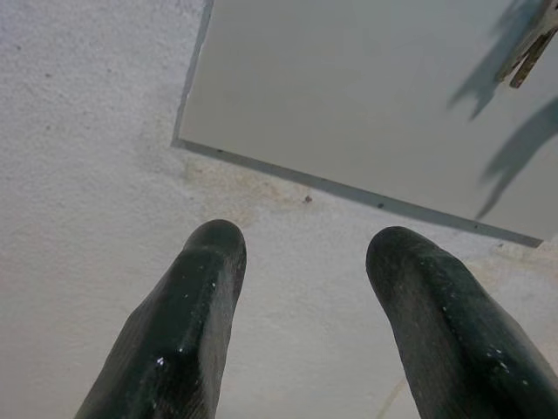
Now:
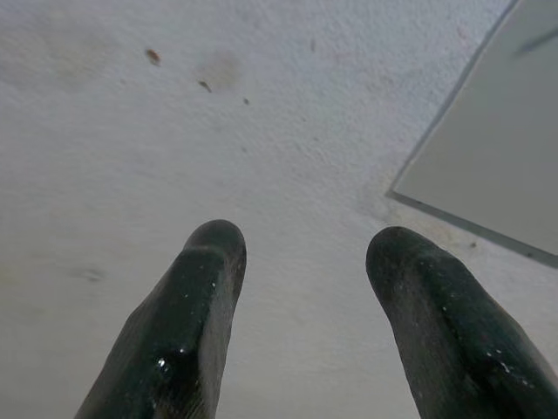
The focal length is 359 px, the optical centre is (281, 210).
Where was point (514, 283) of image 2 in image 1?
hidden
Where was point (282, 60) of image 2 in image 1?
out of view
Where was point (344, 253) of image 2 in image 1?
[149, 224]
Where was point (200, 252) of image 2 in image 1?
on the gripper
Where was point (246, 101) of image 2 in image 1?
out of view
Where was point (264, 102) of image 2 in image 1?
out of view
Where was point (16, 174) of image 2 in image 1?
out of view
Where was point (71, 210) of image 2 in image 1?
out of view
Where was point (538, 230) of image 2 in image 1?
[382, 173]
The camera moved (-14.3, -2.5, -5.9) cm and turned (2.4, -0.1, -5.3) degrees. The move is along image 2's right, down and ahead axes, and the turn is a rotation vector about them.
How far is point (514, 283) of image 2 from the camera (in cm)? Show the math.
In image 1: hidden, so can't triangulate
Depth by eye: about 32.6 cm
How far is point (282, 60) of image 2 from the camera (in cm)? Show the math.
In image 1: out of view, so can't triangulate
Depth by eye: about 22.3 cm
